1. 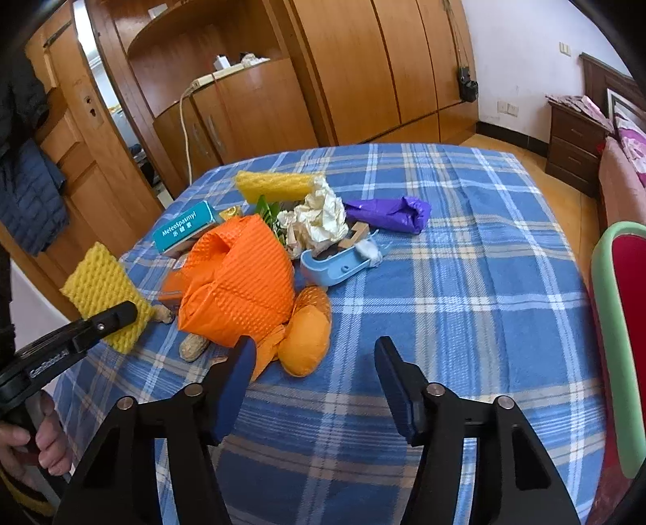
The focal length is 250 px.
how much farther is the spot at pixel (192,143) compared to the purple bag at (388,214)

20.6 in

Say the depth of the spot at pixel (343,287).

6.9 in

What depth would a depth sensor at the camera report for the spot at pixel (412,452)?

3.7 in

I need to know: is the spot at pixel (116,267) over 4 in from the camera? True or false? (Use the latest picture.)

True

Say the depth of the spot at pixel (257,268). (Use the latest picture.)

5.4 in

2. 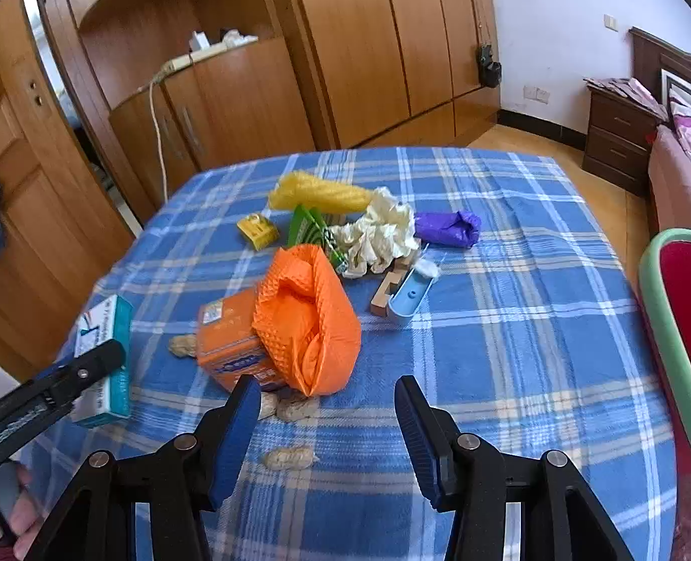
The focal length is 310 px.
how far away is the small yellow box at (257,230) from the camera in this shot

11.1 in

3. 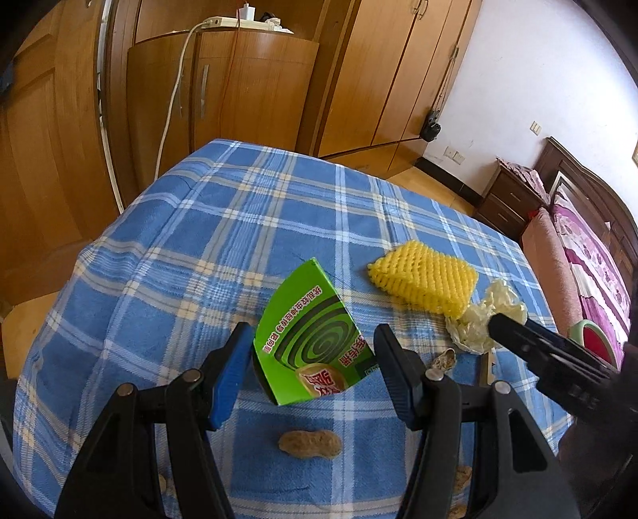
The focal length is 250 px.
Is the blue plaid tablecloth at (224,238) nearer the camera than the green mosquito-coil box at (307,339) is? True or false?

False

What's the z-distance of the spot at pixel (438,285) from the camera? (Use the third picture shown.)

6.6 in

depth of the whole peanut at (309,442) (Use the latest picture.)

4.0 in

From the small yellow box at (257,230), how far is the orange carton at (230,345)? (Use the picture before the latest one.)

6.2 in

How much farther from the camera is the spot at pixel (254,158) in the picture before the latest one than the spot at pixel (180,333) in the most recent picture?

26.4 in

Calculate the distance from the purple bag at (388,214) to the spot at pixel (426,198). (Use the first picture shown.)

2.6 in

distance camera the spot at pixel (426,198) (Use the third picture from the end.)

8.6 in

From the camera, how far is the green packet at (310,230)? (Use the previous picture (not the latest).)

9.5 in

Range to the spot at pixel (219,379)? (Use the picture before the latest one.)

6.2 in

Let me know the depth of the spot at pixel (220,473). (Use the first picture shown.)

4.2 in

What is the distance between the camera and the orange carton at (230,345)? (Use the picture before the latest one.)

5.9 in

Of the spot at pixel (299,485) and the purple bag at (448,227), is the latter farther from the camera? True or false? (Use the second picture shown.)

True

